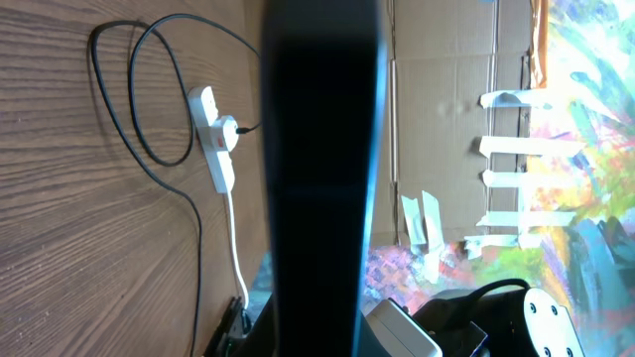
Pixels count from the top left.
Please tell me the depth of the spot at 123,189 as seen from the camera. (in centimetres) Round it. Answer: 35 centimetres from the camera.
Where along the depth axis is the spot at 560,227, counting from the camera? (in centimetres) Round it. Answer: It's about 111 centimetres away.
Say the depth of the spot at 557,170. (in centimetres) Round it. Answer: About 106 centimetres from the camera.
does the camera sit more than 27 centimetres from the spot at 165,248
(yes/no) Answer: Yes
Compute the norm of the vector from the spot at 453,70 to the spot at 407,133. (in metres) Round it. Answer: ~0.23 metres
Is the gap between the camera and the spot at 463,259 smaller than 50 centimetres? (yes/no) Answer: No
